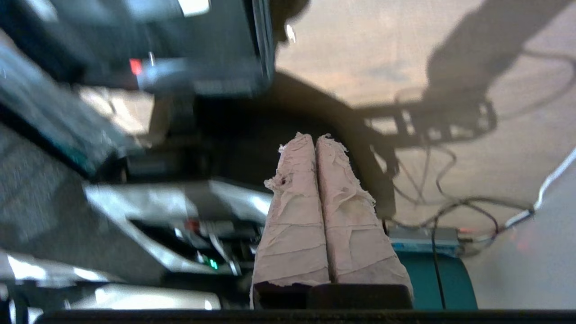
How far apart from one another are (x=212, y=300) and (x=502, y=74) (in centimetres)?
57.6

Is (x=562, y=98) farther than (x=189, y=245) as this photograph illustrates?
No

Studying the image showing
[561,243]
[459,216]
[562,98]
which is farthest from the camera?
[459,216]

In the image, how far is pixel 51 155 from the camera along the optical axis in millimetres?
689

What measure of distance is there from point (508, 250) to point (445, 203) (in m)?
0.274

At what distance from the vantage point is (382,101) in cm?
52.6

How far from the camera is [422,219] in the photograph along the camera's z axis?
2.853ft

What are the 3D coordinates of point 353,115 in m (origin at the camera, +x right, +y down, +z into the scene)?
(0.126, -0.094, 0.563)

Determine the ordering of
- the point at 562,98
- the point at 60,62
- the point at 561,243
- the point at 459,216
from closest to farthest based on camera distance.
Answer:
the point at 60,62 < the point at 562,98 < the point at 561,243 < the point at 459,216

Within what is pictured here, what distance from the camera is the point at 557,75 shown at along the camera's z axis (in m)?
0.439

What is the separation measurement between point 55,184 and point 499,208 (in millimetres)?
1116

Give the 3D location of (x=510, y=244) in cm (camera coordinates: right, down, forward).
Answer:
(64.3, 23.3, 83.1)

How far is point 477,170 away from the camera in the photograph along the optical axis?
2.124ft

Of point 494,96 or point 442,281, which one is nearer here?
point 494,96

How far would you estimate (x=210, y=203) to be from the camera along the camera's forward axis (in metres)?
0.404

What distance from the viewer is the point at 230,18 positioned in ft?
0.876

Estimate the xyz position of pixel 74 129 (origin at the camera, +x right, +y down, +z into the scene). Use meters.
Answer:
(-0.490, -0.078, 0.661)

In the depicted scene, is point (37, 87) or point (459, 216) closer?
point (37, 87)

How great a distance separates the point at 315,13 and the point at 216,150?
24.1 cm

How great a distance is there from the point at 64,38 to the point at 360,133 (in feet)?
1.628

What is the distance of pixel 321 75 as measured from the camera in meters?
0.500

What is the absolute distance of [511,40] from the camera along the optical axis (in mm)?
405

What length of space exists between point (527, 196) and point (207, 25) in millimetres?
812
